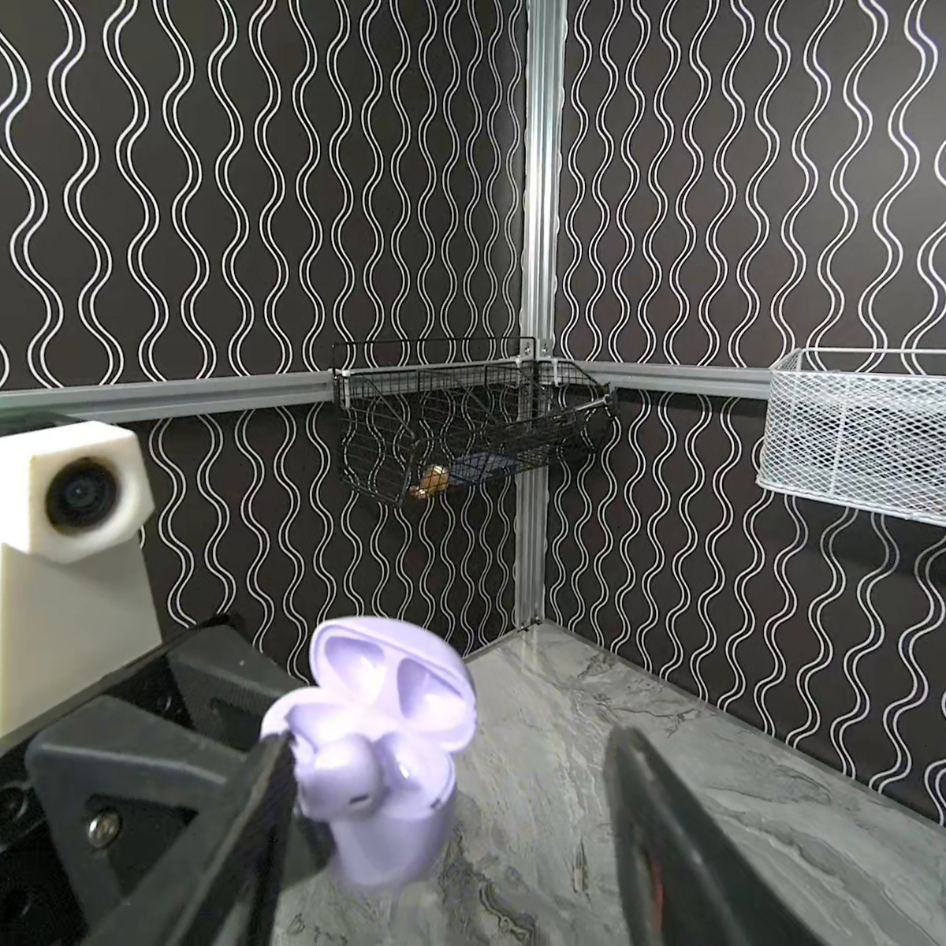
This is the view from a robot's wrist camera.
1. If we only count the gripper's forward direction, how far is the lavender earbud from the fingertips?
0.7 centimetres
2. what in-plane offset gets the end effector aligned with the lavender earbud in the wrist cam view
left 2.0 centimetres, down 1.4 centimetres
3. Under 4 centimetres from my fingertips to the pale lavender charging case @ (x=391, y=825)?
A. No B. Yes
B
